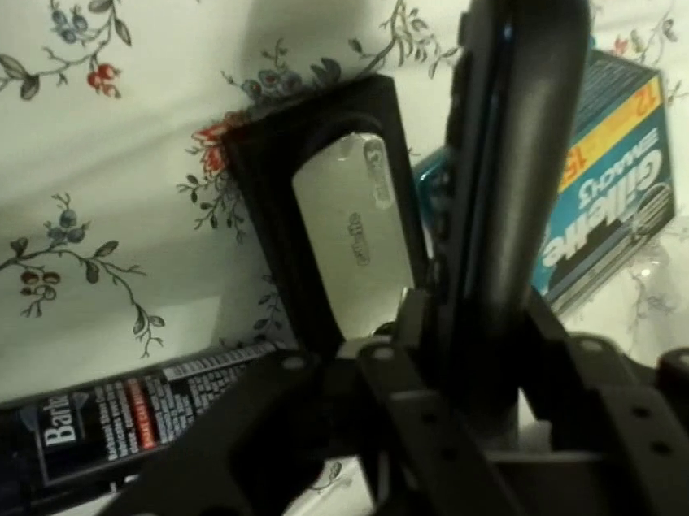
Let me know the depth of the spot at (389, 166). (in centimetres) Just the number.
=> 20.4
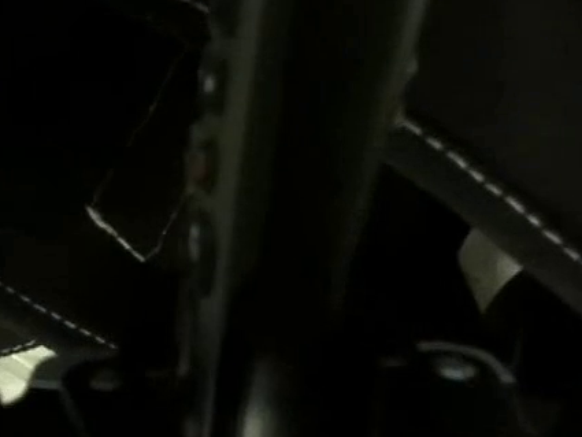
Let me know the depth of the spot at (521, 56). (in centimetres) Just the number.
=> 24.4
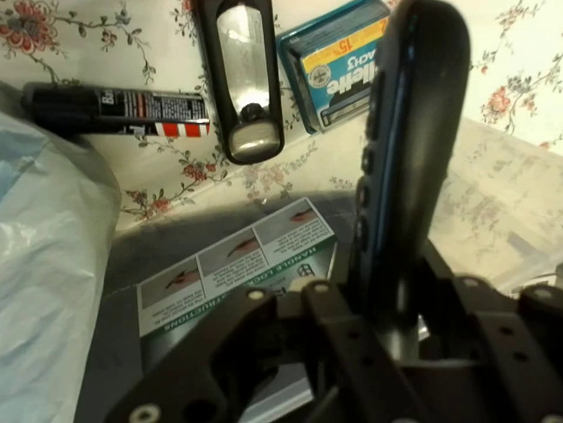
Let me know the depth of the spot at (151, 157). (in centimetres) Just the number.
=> 40.4
